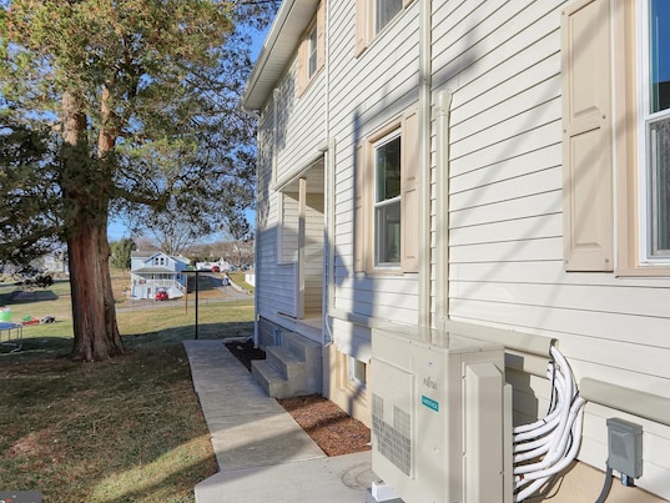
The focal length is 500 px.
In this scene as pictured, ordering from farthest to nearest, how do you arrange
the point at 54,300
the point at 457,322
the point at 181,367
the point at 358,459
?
the point at 54,300 → the point at 181,367 → the point at 358,459 → the point at 457,322

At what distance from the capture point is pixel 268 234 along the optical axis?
1037cm

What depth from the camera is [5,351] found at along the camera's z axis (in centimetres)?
1301

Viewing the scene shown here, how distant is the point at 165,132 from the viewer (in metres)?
8.95

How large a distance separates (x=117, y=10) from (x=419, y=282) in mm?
6736

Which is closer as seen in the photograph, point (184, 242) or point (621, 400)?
point (621, 400)

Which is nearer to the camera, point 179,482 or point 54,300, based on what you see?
point 179,482

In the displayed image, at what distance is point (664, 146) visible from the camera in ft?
7.02

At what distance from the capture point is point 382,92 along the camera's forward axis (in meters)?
5.02

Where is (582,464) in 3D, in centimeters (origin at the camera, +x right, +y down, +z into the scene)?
(125, 108, 249)

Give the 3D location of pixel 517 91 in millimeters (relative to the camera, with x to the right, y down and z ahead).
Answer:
(1093, -958, 2965)

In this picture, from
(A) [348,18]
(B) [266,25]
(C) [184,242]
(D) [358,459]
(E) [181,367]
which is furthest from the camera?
(C) [184,242]

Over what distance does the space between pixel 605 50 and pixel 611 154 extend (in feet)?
1.65

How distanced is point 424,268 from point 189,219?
33.4 ft

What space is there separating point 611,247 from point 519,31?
1492mm

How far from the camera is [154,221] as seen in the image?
1304 centimetres

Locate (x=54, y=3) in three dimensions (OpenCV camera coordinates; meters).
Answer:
(-4.10, -3.63, 7.50)

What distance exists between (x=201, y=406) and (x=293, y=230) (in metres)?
3.89

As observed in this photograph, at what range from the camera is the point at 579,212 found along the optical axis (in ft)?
8.02

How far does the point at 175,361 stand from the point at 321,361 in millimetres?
4219

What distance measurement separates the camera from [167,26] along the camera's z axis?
325 inches

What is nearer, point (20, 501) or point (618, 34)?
point (618, 34)

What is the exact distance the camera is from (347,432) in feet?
16.7
